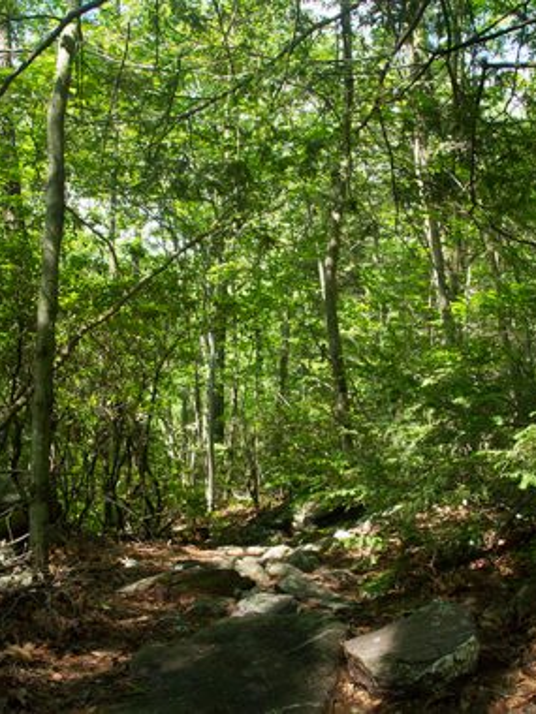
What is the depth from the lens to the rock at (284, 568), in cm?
667.8
